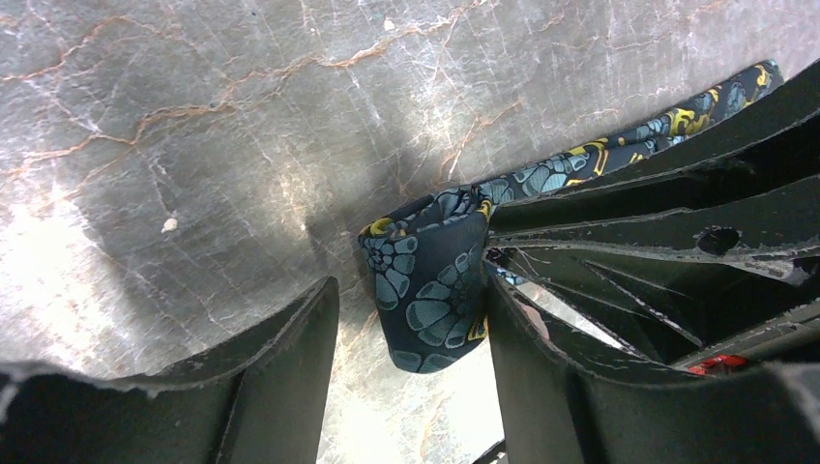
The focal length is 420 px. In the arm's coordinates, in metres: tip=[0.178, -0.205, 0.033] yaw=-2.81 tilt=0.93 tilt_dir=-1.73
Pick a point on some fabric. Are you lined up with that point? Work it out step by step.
Fabric: at (423, 244)
Where the gripper would land, going straight down: (411, 285)
Offset right in the picture: about -0.008 m (as if seen from straight overhead; perspective puts the point's pixel right of the landing spot)
Offset up in the picture: about 0.017 m
Picture right, in the arm's axes = (cos(yaw), sin(yaw)) = (cos(-2.81), sin(-2.81)) = (-0.946, -0.326)
Picture up, in the arm's axes = (-sin(yaw), cos(yaw)) = (0.326, -0.946)
Move = offset right * picture right + offset up * picture up = -0.008 * (-0.946, -0.326) + 0.017 * (0.326, -0.946) = (0.013, -0.013) m
Goal = tip + move = (0.178, -0.205) + (0.013, -0.013) = (0.191, -0.218) m
Length of the move = sqrt(0.013^2 + (-0.013)^2) = 0.018 m
Lined up (within 0.02 m)? 0.018 < 0.02, so yes
